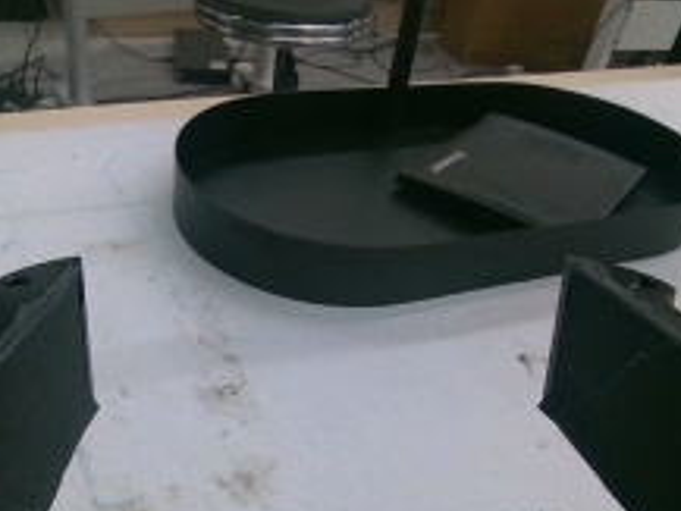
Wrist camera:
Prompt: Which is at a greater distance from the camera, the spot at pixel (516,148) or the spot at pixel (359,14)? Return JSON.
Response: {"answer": "spot at pixel (359,14)"}

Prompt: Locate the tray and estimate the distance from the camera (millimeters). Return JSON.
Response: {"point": [349, 252], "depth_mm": 270}

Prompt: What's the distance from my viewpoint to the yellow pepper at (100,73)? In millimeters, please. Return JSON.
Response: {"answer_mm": null}

